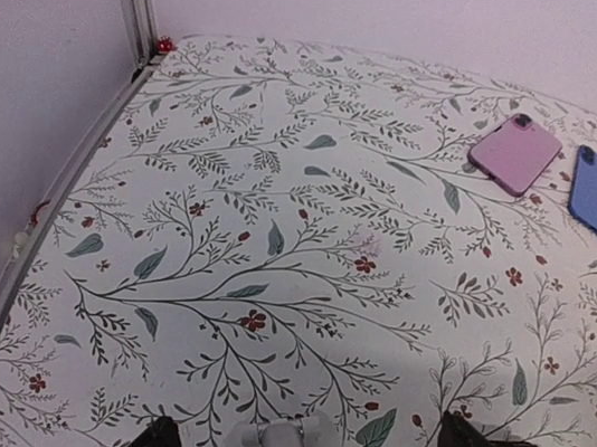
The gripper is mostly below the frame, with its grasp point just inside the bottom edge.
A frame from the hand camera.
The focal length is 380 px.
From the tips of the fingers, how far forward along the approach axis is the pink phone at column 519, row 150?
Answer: 31cm
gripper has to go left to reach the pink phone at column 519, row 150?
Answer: no
